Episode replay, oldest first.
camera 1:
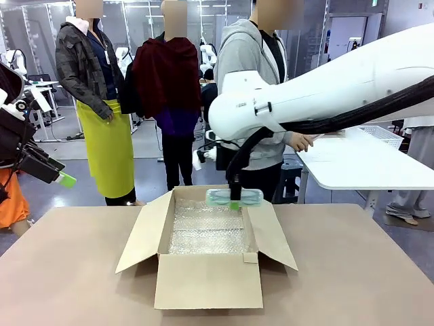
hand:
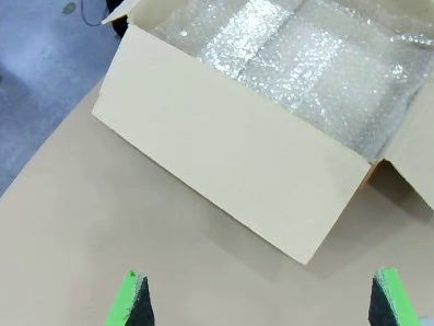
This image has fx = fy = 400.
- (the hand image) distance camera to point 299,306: 0.42 m.
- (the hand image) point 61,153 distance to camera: 0.53 m.
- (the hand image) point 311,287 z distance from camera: 0.43 m.
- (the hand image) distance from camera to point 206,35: 0.57 m.
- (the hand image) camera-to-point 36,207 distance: 0.51 m.
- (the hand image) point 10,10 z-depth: 1.97 m.
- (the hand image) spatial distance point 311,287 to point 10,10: 2.27 m.
